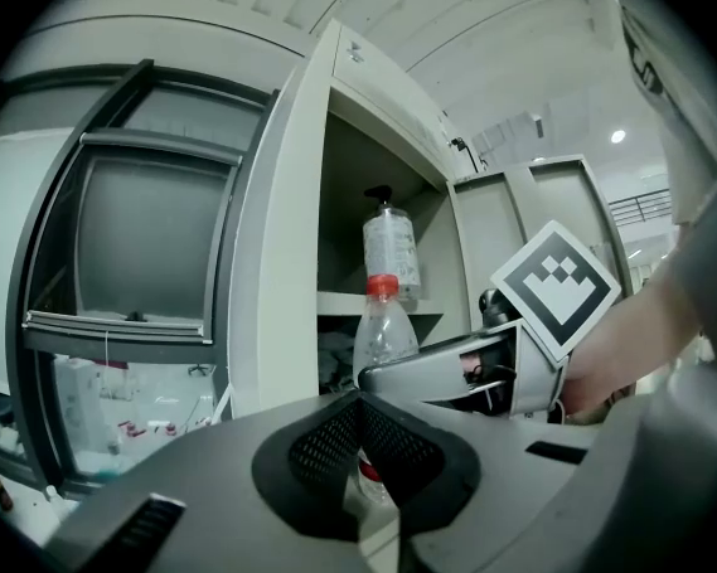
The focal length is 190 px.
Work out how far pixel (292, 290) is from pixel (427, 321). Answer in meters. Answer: roughly 0.280 m
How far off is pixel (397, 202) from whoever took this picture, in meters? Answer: roughly 0.402 m
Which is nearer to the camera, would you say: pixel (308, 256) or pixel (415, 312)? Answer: pixel (308, 256)
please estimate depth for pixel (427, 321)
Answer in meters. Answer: roughly 0.325 m
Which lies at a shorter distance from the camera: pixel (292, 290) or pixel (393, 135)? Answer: pixel (292, 290)
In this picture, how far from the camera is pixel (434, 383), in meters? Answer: roughly 0.110 m
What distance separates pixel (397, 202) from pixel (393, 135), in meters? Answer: roughly 0.192 m
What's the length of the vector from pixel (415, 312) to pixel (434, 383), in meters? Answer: roughly 0.145 m
